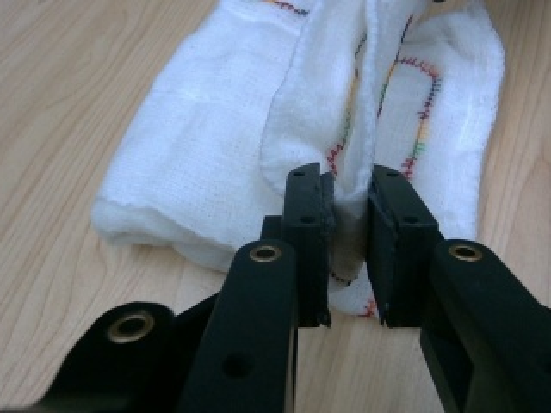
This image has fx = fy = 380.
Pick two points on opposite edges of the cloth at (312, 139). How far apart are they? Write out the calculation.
Real span ≈ 13.1 cm
Opposite edges: (140, 110), (482, 168)
Span in pixels = √((482 - 140)² + (168 - 110)²) = 347 px
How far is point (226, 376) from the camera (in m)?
0.049
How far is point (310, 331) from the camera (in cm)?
13.1
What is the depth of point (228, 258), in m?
0.129
